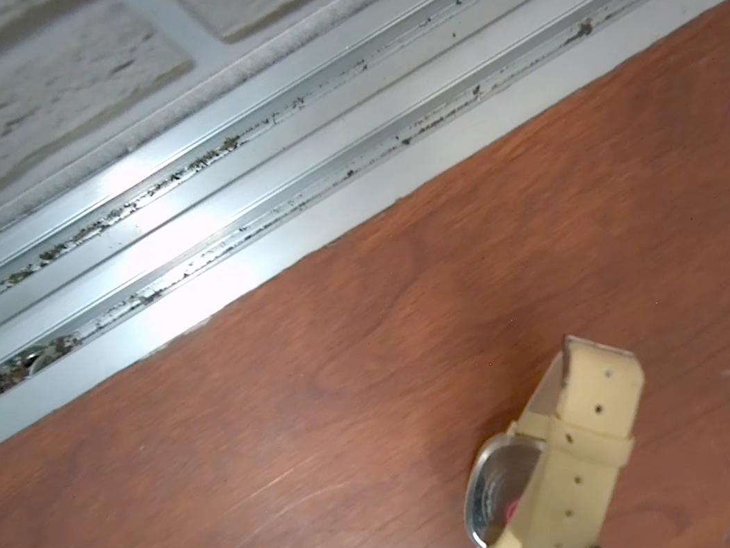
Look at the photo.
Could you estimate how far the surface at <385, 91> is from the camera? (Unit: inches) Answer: It's 6.6 inches away.
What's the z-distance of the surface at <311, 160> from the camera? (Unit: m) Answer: 0.173 metres or so.
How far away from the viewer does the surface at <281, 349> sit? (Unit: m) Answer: It's 0.160 metres away.
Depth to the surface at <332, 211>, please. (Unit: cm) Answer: It's roughly 16.8 centimetres from the lens.
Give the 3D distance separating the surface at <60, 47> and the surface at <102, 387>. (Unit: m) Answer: The distance is about 0.092 metres.
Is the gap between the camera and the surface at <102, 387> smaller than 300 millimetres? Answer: Yes.
